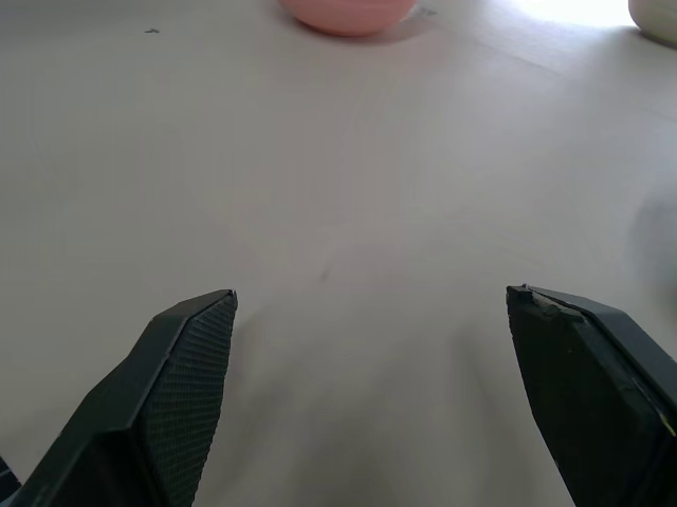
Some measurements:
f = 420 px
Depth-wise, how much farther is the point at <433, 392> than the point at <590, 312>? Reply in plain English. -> By about 40 millimetres.
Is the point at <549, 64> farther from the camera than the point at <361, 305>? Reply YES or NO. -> YES.
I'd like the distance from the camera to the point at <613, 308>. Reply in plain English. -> That's 76 millimetres.
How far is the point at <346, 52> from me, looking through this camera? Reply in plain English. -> It's roughly 279 millimetres from the lens.
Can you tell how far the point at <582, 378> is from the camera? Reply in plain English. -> Looks like 70 millimetres.
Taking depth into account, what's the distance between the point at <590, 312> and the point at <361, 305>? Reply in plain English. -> Roughly 73 millimetres in a straight line.
